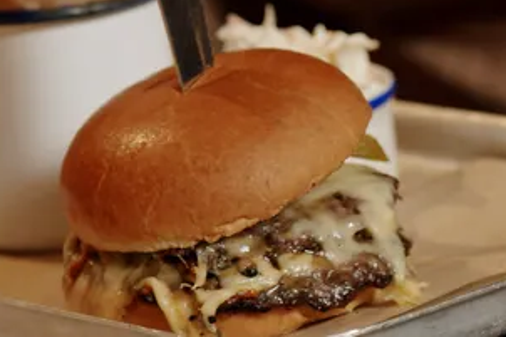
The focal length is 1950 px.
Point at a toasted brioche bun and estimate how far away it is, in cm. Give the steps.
Location: (208, 150)
Edge pixels: (67, 203), (359, 93)
Size in pixels = √((359 - 67)² + (203 - 93)²) = 312 px
True size ≈ 10.0 cm
Distance = focal length · true size / size in pixels = 1950 · 10.0 / 312 = 62.5 cm
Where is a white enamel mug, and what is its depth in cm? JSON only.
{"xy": [7, 104], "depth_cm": 69.9}
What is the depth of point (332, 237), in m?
0.63
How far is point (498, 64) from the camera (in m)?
0.94
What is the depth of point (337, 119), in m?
0.64
